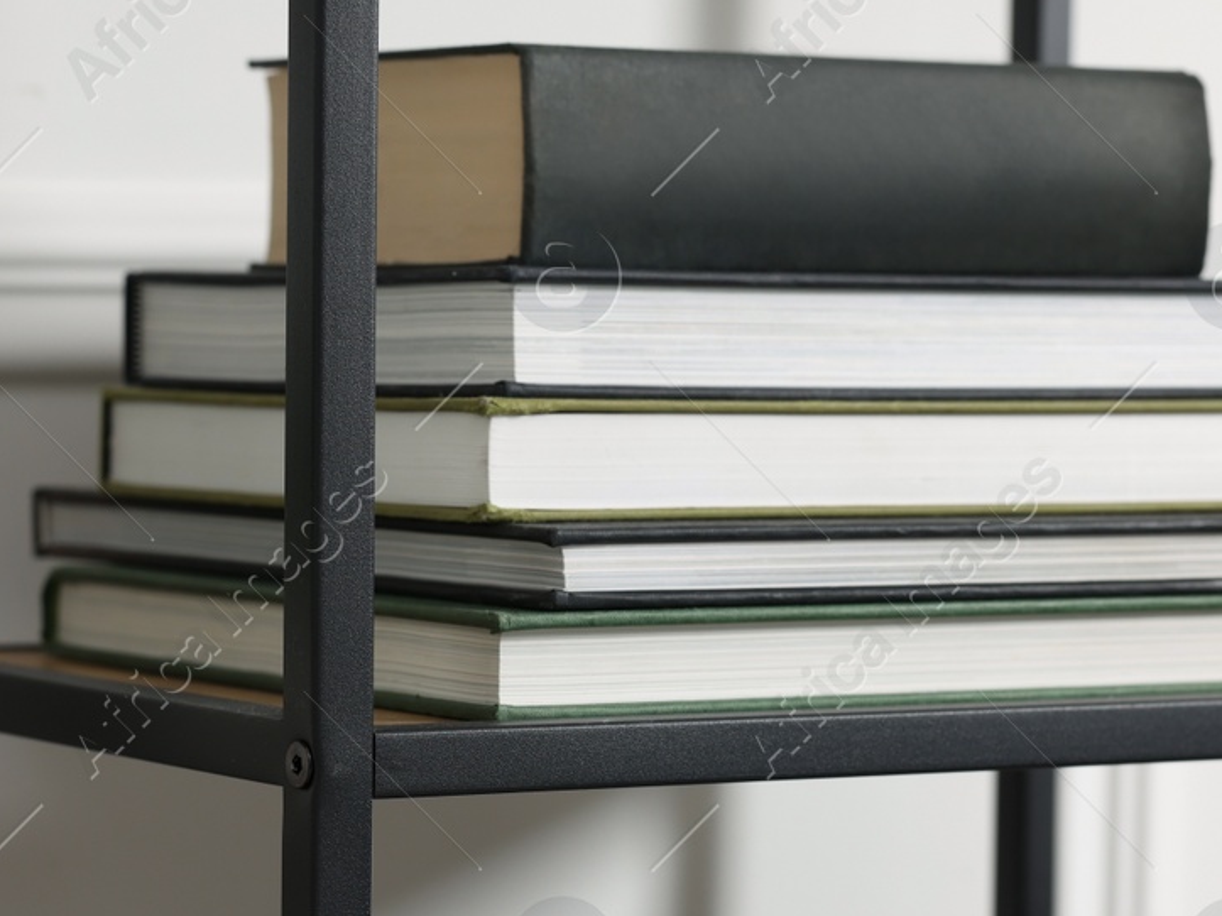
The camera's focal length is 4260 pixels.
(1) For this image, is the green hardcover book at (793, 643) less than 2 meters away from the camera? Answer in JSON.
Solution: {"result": true}
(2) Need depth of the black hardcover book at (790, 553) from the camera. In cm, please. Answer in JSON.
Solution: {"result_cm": 98.8}
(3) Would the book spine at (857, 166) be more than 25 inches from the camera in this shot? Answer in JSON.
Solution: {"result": true}
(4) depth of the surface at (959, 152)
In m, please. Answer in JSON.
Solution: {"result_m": 1.043}
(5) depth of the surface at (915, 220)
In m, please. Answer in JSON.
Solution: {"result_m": 1.038}
